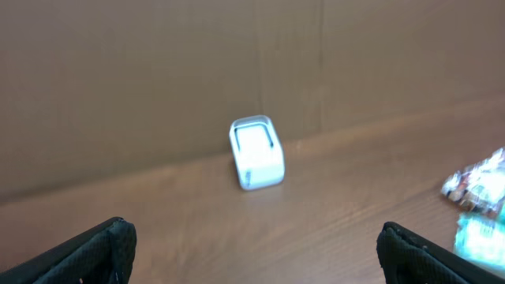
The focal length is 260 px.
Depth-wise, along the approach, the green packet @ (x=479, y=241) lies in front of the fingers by 17.9 centimeters.
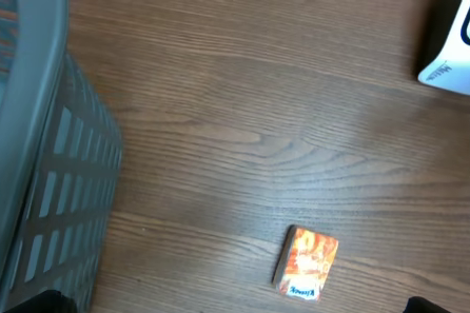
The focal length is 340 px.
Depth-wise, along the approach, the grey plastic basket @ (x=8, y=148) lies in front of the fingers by 3.9 centimeters.
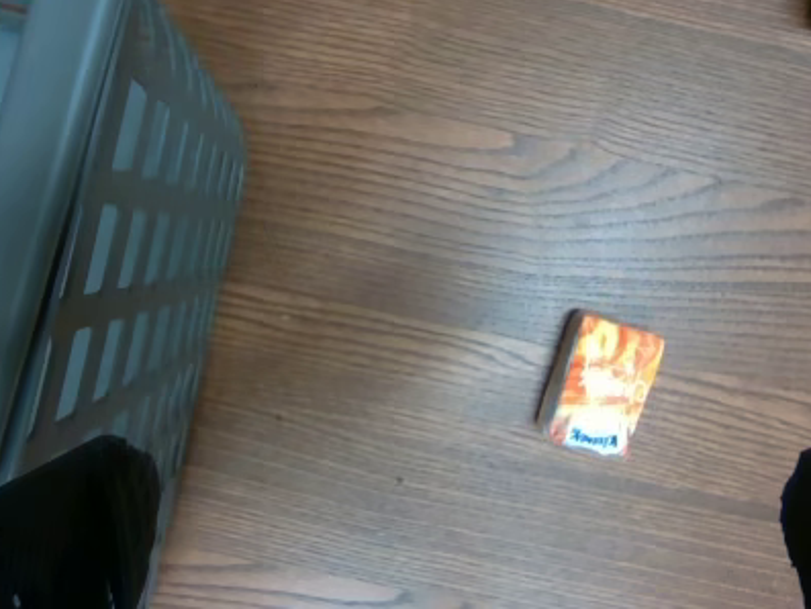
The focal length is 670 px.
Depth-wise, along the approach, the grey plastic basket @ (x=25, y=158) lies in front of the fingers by 3.9 centimeters.
